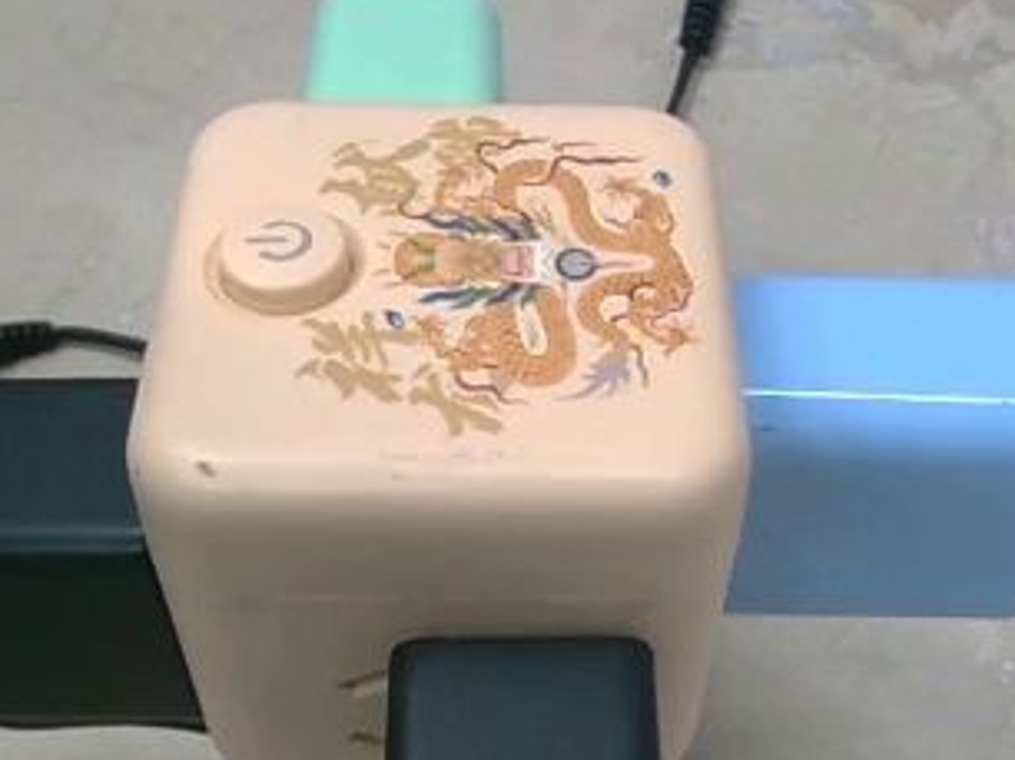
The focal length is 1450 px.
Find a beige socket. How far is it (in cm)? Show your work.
Pixel: (439, 423)
Opposite edges: (131, 444), (747, 444)
Span in the image = 747 - 131 = 616 px
Real span: about 5.5 cm
Depth = focal length * real span / span in the image = 1450 * 5.5 / 616 = 12.9 cm
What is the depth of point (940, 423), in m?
0.153
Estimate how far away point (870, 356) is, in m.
0.156
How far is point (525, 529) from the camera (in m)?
0.128
